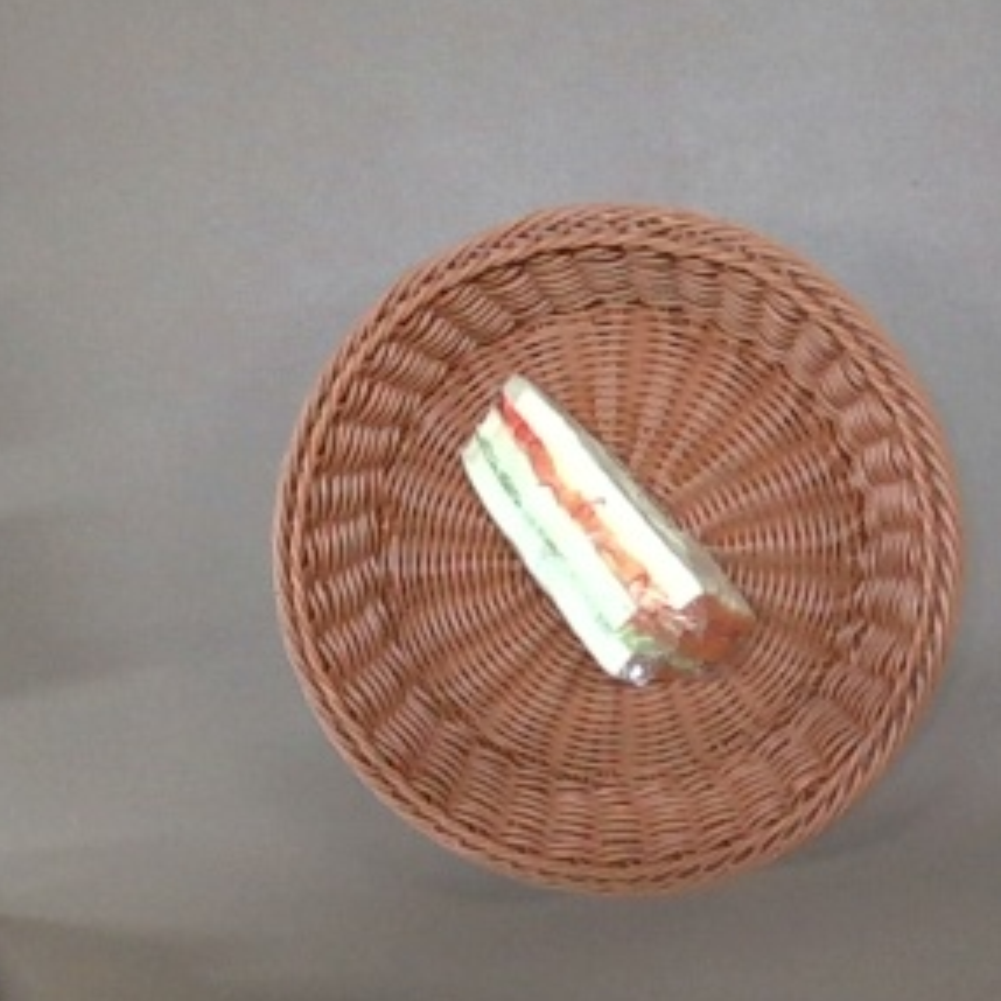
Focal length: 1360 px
Input: Which would be less likely to stick out past the edges of a small coaster if placed on it, the sandwich or the round reddish-brown wicker basket @ column 418, row 684?
A) the sandwich
B) the round reddish-brown wicker basket
Output: A
Input: If someone subtracted the length of the sandwich from the length of the round reddish-brown wicker basket @ column 418, row 684 and got a positive number, did they make an error?
A) yes
B) no
Output: B
